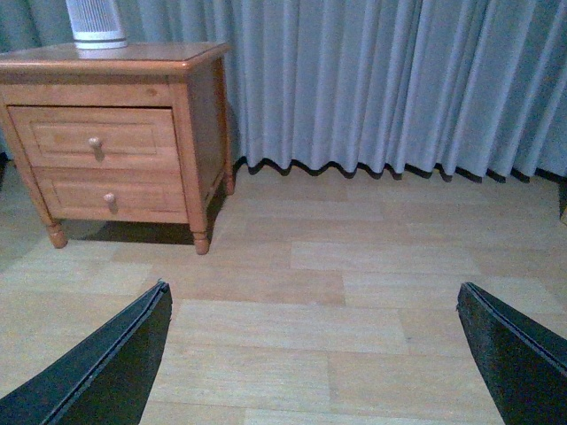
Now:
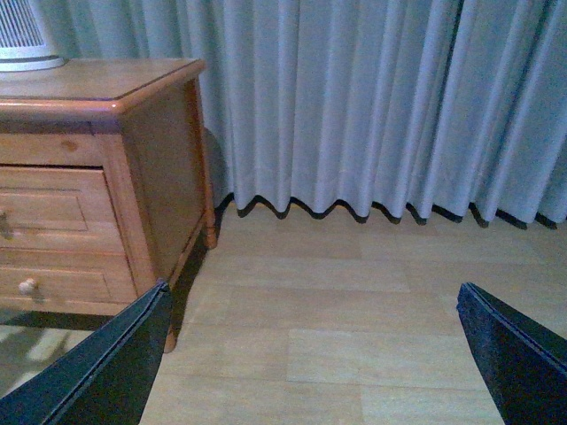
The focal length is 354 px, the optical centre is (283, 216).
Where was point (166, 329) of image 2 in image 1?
on the gripper
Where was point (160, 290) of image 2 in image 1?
on the gripper
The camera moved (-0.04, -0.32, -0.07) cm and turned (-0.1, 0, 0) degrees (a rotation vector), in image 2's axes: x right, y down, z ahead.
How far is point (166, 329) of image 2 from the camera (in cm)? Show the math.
Match in image 1: it moves with the camera, so can't triangulate
Depth by eye ≈ 9.8 cm
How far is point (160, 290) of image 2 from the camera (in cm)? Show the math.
Match in image 1: it moves with the camera, so can't triangulate
Depth by eye ≈ 9.4 cm
